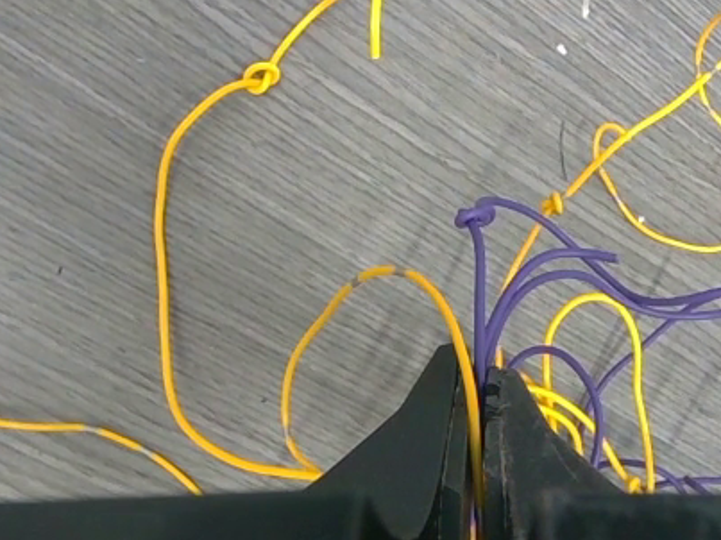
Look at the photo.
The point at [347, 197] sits 0.207 m from the camera.
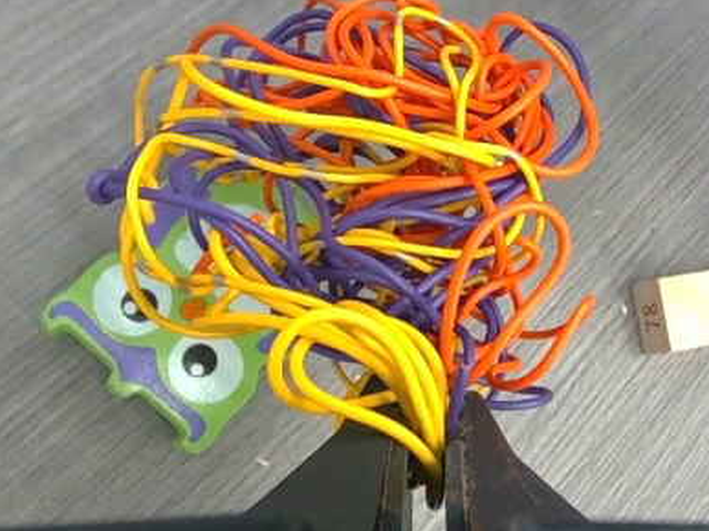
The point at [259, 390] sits 0.215 m from the camera.
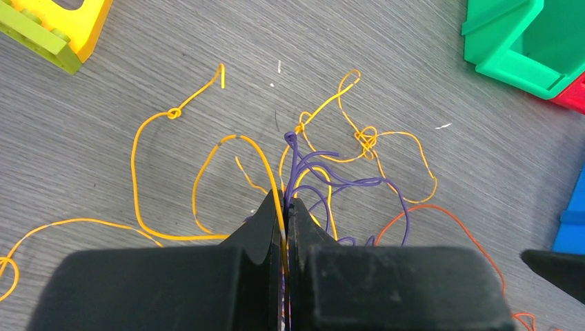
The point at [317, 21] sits 0.263 m from the camera.
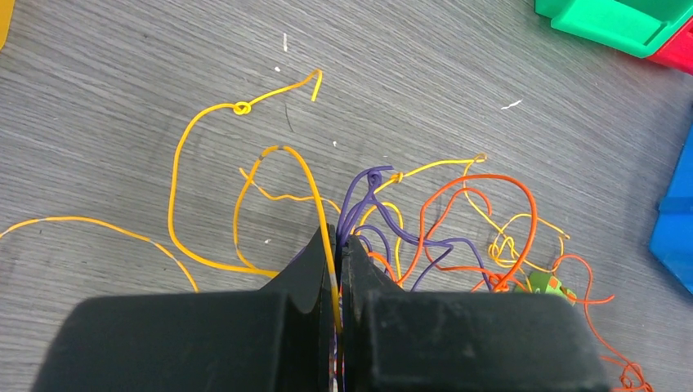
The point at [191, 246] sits 0.189 m from the camera.
